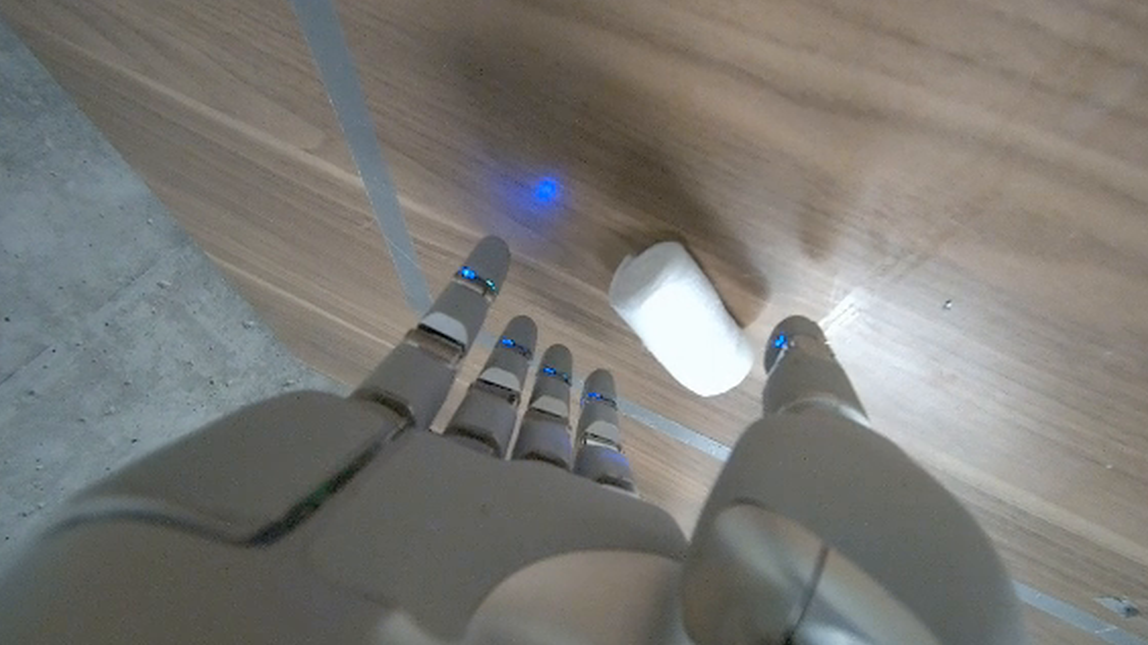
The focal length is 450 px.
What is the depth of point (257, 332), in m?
0.463
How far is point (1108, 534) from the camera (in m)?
0.196
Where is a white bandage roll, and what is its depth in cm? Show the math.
Pixel: (682, 320)
Edge pixels: (632, 254), (734, 386)
Apparent size = √((734 − 632)² + (386 − 254)²) = 167 px
True size ≈ 6.1 cm
Distance from the camera = focal length × true size / apparent size = 450 × 6.1 / 167 = 16.4 cm
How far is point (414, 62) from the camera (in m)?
0.156
